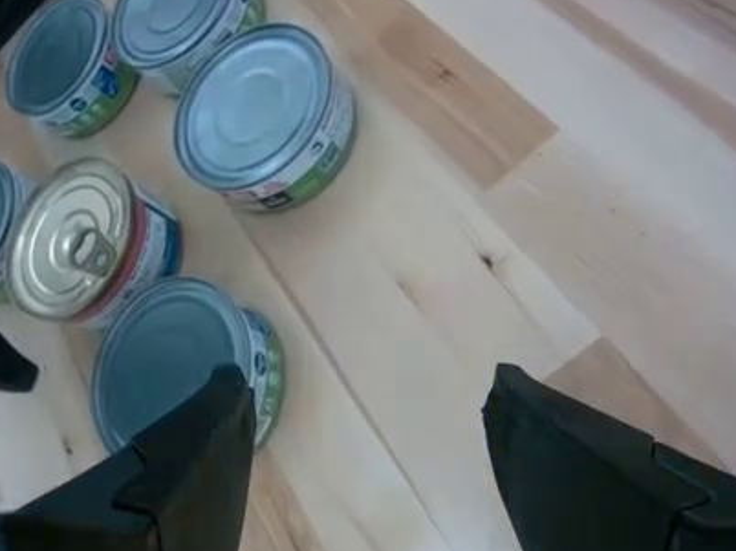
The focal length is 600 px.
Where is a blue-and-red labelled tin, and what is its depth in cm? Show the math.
Location: (97, 237)
Endpoints: (42, 317), (140, 189)
Span in the image = sqrt((140 - 42)^2 + (317 - 189)^2) = 161 px
Actual span ≈ 7.8 cm
Distance from the camera = focal length * actual span / span in the image = 600 * 7.8 / 161 = 29.1 cm
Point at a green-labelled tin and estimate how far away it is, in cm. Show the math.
Location: (70, 79)
Endpoints: (45, 126), (105, 7)
Span in the image = sqrt((105 - 45)^2 + (126 - 7)^2) = 133 px
Actual span ≈ 8.1 cm
Distance from the camera = focal length * actual span / span in the image = 600 * 8.1 / 133 = 36.5 cm
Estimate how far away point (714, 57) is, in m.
0.220
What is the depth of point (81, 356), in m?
0.328
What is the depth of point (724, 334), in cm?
19.4
